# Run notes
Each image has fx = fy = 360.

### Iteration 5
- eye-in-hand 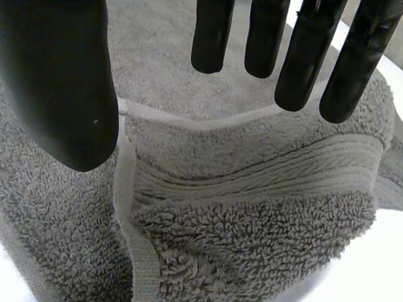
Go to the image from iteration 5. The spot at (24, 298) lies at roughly 0.129 m from the camera.

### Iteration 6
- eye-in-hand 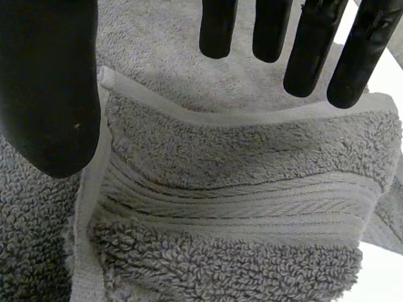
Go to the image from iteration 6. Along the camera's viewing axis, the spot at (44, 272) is 0.123 m out.

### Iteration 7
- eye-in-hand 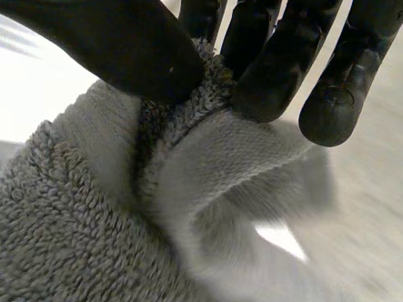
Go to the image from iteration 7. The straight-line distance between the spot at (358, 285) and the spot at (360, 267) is 0.028 m.

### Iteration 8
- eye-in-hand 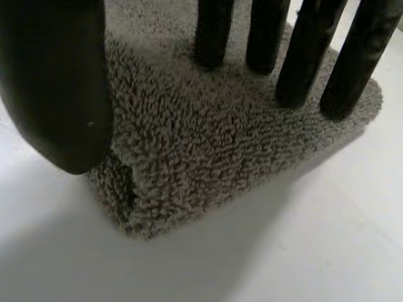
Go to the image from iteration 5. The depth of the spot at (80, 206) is 0.156 m.
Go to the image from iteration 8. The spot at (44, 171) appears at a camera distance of 0.139 m.
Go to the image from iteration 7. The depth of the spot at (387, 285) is 0.552 m.
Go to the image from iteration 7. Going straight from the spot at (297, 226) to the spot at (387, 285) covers 0.171 m.
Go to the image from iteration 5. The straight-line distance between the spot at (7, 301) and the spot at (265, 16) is 0.146 m.
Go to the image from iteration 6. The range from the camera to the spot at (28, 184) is 0.134 m.
